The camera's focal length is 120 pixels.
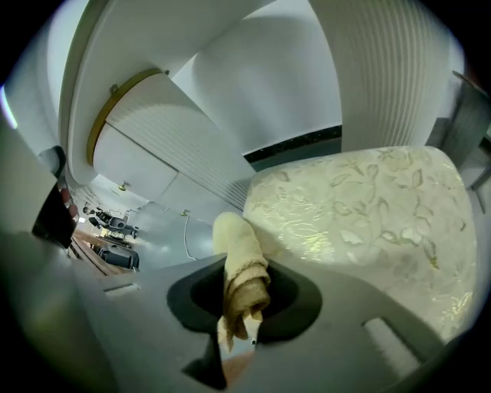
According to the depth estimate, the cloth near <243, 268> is 7.8 cm from the camera.
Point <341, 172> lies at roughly 10.9 cm from the camera.
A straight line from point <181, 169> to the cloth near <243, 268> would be 29.3 cm long.
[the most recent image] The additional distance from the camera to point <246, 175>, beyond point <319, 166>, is 36.0 cm.
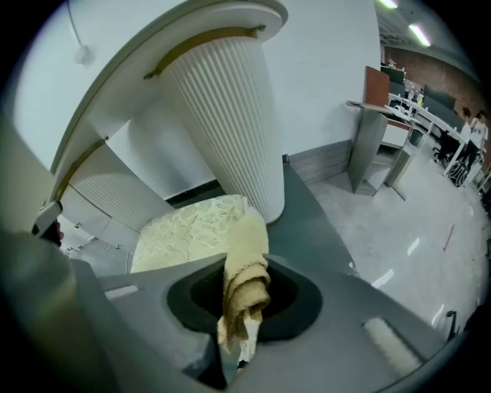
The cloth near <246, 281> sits 7.2 cm from the camera.
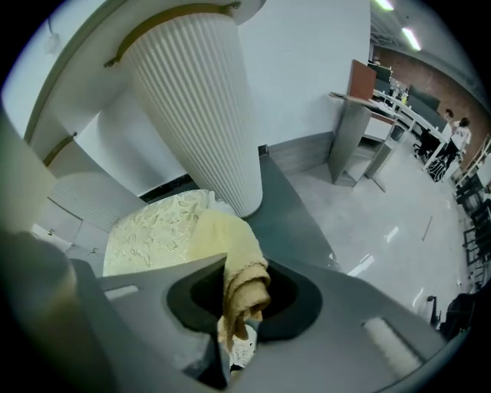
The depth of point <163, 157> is 61.8 cm.
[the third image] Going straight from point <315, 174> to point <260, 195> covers 77.9 cm.
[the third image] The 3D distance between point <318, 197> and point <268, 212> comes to 58.8 cm.
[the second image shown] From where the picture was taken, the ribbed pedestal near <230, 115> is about 20.8 cm away.
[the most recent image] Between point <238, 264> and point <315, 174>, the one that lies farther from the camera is point <315, 174>.
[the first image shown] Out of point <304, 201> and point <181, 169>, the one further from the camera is point <181, 169>.
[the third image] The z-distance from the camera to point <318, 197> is 89.8 cm.
